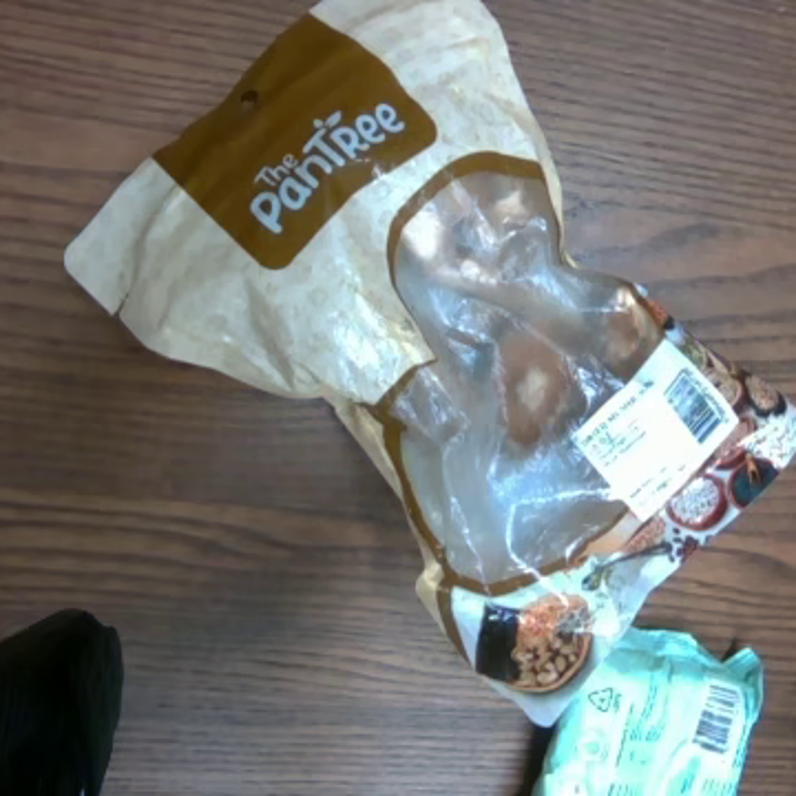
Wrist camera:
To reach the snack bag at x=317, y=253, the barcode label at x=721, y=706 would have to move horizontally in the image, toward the left.
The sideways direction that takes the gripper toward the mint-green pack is right.
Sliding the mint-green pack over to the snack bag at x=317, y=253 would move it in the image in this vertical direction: up.
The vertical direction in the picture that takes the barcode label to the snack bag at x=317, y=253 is up.
